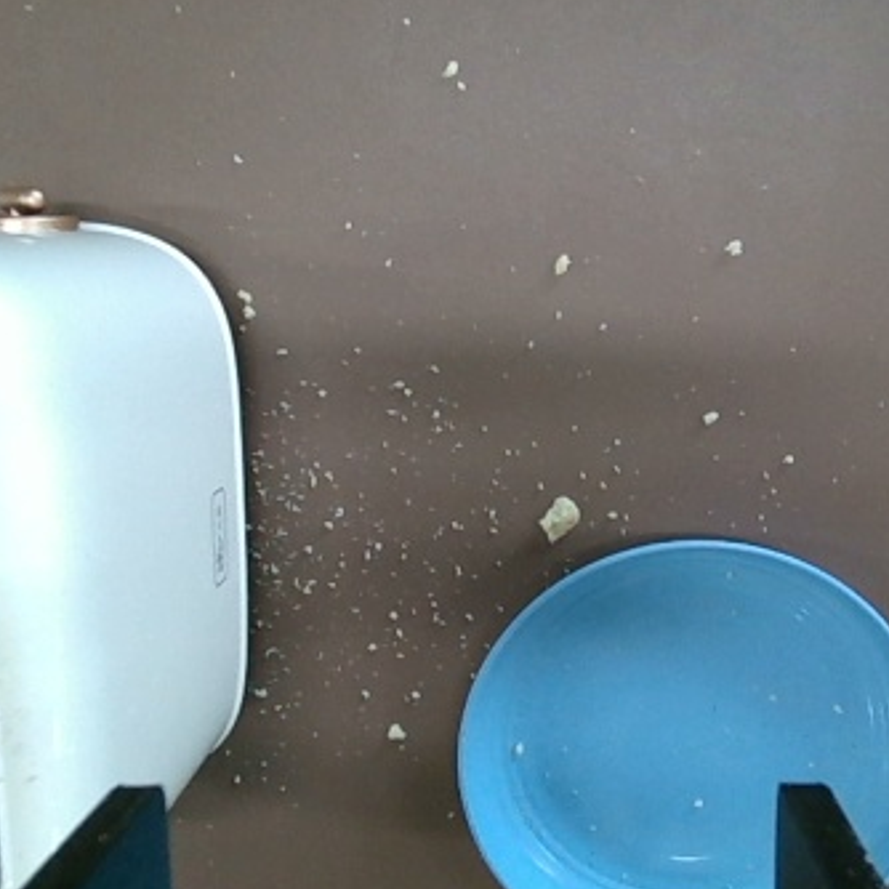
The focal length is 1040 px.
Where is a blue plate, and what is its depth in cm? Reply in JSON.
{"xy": [682, 677], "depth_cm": 43.7}
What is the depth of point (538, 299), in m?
0.415
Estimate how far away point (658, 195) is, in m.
0.405
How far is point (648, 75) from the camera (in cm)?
39.7
